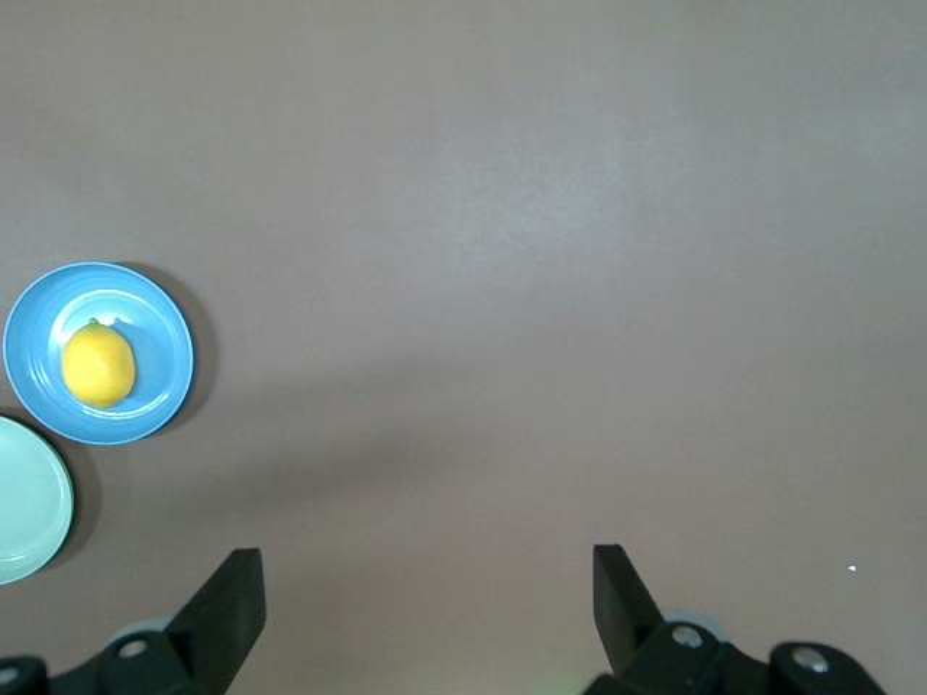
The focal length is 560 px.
To pick up the lemon, how wide is it across? Tell me briefly.
Answer:
The lemon is roughly 7.8 centimetres across.
Work out how far the green plate @ [29, 500] is from the camera's viewpoint. Tell me briefly.
Answer:
Relative to the camera, the green plate @ [29, 500] sits at a depth of 62.1 centimetres.
Report the depth value at the blue plate @ [152, 326]. Tell me briefly.
Answer:
From the viewpoint of this photo, the blue plate @ [152, 326] is 60.3 centimetres away.
